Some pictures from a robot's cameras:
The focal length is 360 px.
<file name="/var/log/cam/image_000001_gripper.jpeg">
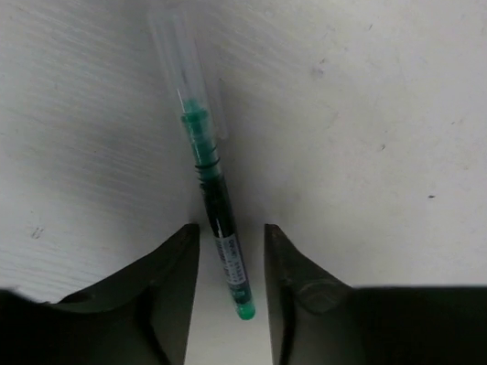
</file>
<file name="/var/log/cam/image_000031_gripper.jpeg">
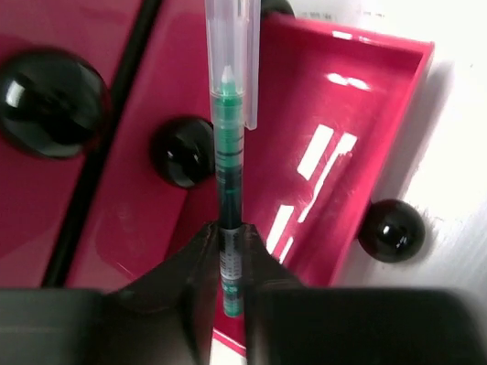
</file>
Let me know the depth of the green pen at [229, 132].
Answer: As far as I can tell, the green pen at [229, 132] is 113 millimetres from the camera.
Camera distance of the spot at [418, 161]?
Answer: The distance between the lens and the spot at [418, 161] is 190 millimetres.
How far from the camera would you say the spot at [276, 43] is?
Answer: The range from the camera to the spot at [276, 43] is 207 millimetres.
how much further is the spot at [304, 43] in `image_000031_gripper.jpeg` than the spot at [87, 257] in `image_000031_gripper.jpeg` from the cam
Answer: The offset in depth of the spot at [304, 43] in `image_000031_gripper.jpeg` relative to the spot at [87, 257] in `image_000031_gripper.jpeg` is 59 millimetres.
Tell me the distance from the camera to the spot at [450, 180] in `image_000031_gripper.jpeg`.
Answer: Along the camera's viewing axis, the spot at [450, 180] in `image_000031_gripper.jpeg` is 182 millimetres out.
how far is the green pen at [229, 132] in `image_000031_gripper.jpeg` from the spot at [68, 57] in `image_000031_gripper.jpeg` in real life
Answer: From the spot at [68, 57] in `image_000031_gripper.jpeg` to the green pen at [229, 132] in `image_000031_gripper.jpeg` it is 49 millimetres.
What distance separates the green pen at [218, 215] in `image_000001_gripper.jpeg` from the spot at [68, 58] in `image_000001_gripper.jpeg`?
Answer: The segment joining the green pen at [218, 215] in `image_000001_gripper.jpeg` and the spot at [68, 58] in `image_000001_gripper.jpeg` has a length of 72 millimetres.
